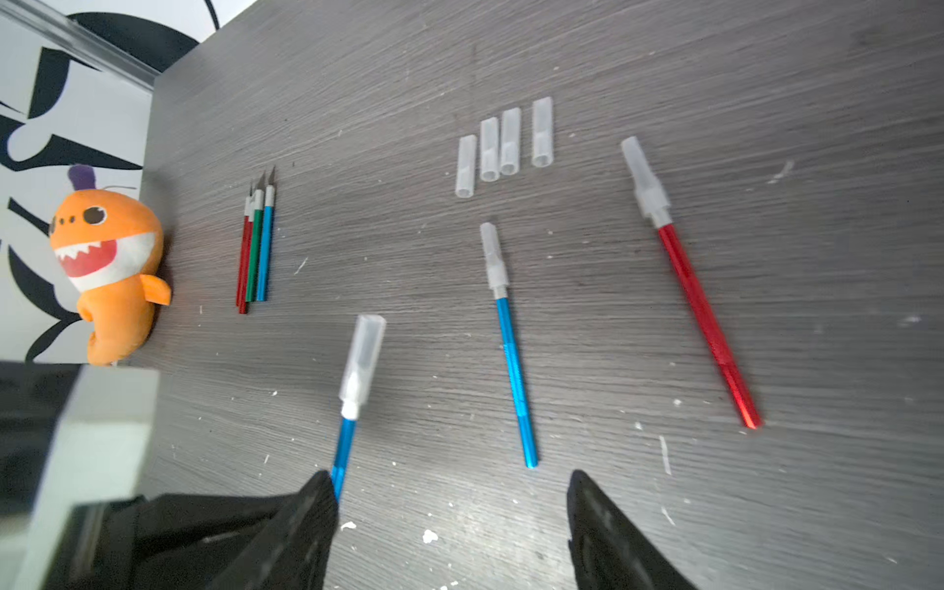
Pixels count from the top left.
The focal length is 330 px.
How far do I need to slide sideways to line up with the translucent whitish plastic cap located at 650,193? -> Right: 3.9 inches.
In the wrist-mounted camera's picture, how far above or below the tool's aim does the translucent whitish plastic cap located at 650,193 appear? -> Up: 2.2 inches.
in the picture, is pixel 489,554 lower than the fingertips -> Yes.
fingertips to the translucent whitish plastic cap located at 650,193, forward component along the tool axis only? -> 4.5 inches.
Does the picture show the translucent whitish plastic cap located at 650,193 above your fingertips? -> Yes.
